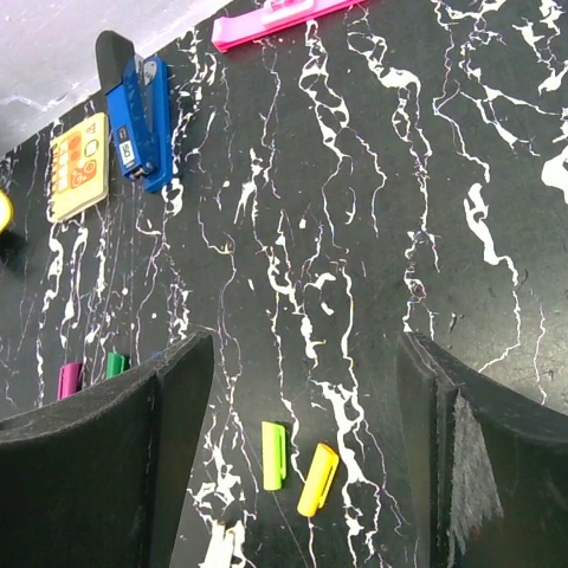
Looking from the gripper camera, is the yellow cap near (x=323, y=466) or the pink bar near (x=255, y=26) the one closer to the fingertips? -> The yellow cap
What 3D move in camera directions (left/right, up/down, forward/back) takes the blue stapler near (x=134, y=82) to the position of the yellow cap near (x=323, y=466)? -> Right by 17.4 centimetres / down by 29.5 centimetres / back by 14.4 centimetres
